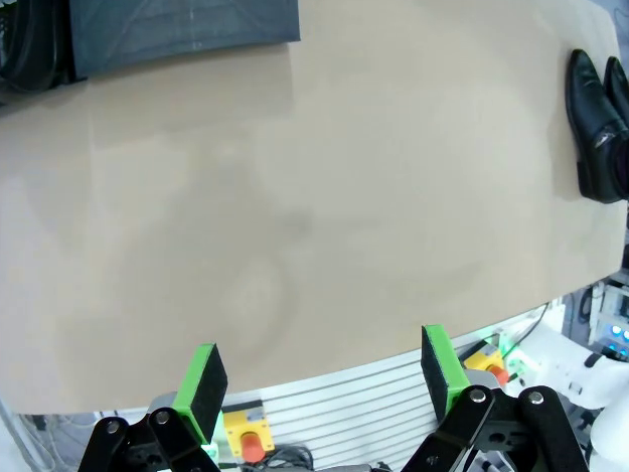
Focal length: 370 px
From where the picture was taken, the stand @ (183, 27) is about 27.5 cm away.
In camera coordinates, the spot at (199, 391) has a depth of 10.7 cm.
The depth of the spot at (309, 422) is 62.5 cm.
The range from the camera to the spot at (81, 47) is 25.0 cm.
